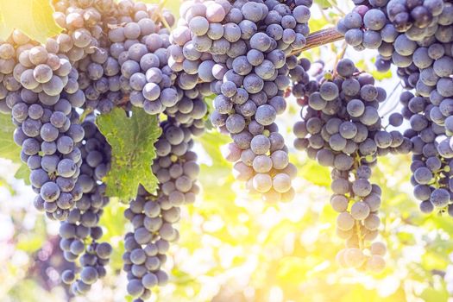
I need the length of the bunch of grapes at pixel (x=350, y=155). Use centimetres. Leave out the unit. 17.2
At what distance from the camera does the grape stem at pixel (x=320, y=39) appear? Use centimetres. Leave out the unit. 69.5
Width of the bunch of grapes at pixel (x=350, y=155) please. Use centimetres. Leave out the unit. 9.3
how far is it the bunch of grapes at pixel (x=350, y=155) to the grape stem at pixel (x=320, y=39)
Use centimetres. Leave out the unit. 10.9
